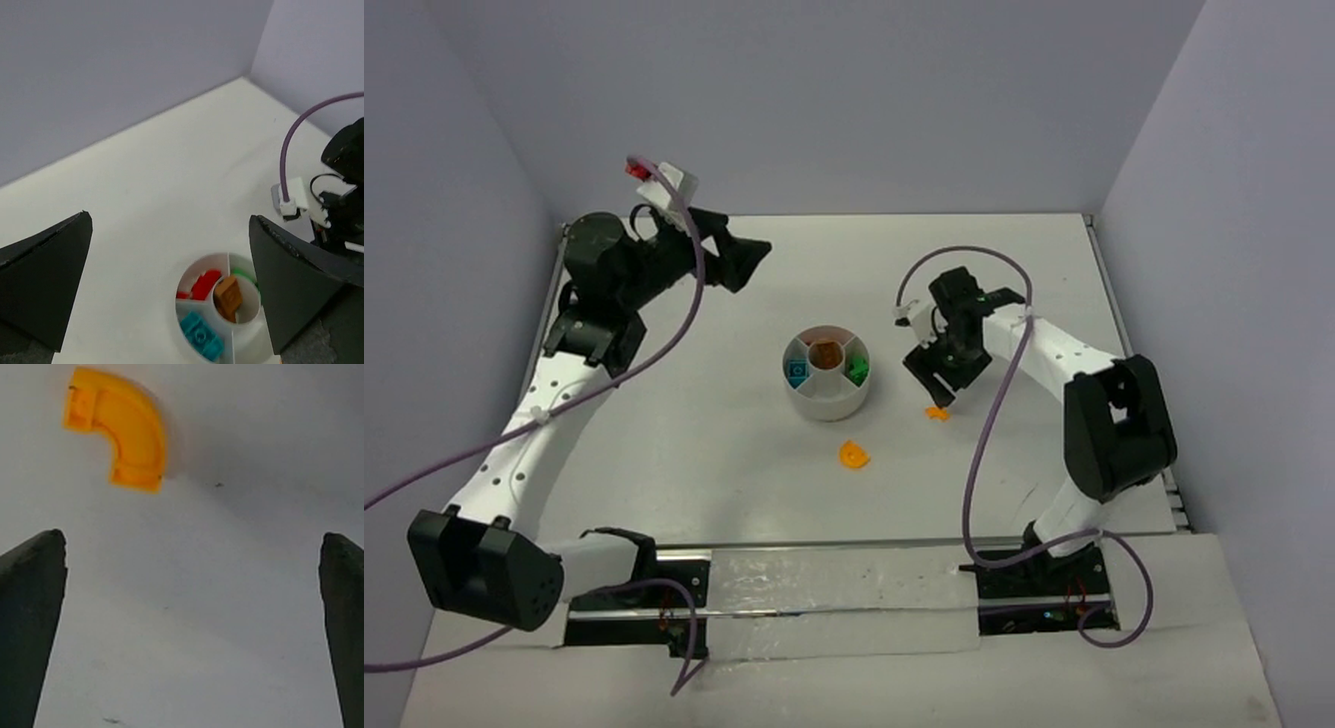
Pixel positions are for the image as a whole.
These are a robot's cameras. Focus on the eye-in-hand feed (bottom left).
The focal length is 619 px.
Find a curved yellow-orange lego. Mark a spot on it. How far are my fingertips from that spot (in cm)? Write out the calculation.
Where the fingertips would meet: at (190, 545), depth ≈ 14.9 cm
Curved yellow-orange lego: at (118, 424), depth ≈ 18.0 cm
Forward = object depth − fingertip depth = 18.0 − 14.9 = 3.1 cm
Right of the fingertips ≈ -2.2 cm
Down from the fingertips ≈ -3.1 cm
Distance = √(forward² + right² + down²) = √(3.1² + (-2.2)² + (-3.1)²) = 4.9 cm
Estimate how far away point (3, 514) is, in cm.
20.7
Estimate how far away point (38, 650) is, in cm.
12.9
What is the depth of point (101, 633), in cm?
24.3
